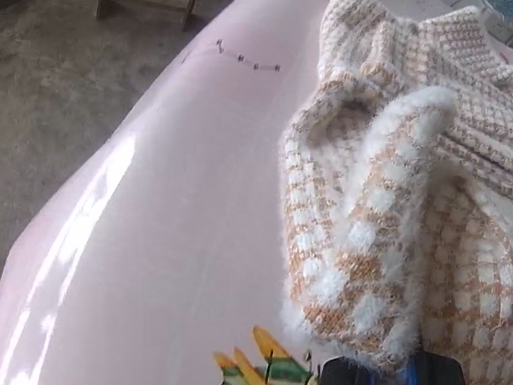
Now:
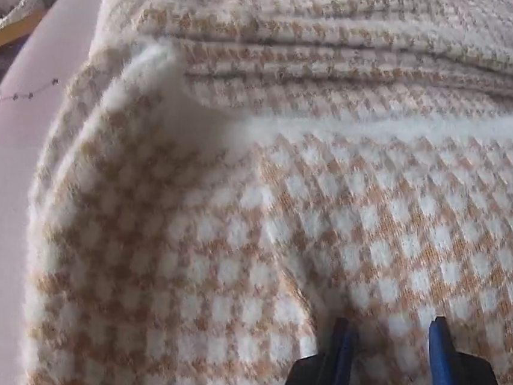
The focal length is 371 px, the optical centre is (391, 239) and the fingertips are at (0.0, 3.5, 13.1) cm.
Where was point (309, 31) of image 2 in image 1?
[471, 138]
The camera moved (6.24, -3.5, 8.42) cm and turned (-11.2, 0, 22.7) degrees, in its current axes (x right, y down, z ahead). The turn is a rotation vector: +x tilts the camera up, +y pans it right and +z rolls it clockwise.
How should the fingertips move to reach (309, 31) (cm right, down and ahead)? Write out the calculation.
In image 1: (471, 138)
Lens distortion: too large to triangulate
Depth by eye ≈ 17.6 cm
Right of the camera ≈ -4.5 cm
Down from the camera ≈ -11.4 cm
From the fingertips = (right, down, depth) - fingertips = (-4.5, -11.4, 17.6) - (0.0, 3.5, 13.1) = (-4.5, -14.9, 4.5) cm
Between the fingers? no
